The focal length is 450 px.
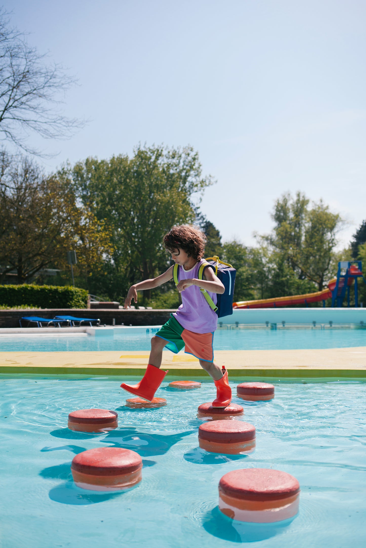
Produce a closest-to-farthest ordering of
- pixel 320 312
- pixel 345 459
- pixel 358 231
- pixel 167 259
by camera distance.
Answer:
pixel 345 459
pixel 320 312
pixel 167 259
pixel 358 231

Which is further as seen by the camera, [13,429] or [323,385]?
[323,385]

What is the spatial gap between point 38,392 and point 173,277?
2141mm

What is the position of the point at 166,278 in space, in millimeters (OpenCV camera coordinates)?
(-144, 37, 3846)

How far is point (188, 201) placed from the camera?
36812mm

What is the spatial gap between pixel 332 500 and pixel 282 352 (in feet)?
16.3

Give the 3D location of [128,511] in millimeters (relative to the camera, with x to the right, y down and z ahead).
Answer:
(-249, 1078, 2047)

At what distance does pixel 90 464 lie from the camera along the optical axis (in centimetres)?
233

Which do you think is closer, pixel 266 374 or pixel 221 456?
pixel 221 456

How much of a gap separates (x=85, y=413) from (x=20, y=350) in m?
7.51

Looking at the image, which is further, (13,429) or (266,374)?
(266,374)

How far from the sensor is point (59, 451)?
2953mm

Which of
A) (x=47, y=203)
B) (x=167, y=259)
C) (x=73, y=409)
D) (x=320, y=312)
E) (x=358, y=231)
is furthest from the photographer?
(x=358, y=231)

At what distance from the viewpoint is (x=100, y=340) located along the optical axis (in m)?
12.6

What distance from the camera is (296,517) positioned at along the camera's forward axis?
2.01 metres

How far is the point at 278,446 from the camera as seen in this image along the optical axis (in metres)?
3.05

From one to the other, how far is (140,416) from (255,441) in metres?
1.16

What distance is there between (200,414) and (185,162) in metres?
34.2

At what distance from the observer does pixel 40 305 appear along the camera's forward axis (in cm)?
1803

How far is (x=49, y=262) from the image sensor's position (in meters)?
25.8

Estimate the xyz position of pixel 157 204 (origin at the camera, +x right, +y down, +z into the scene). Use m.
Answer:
(-1.80, -4.94, 32.12)

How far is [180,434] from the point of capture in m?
3.33

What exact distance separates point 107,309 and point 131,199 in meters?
16.1
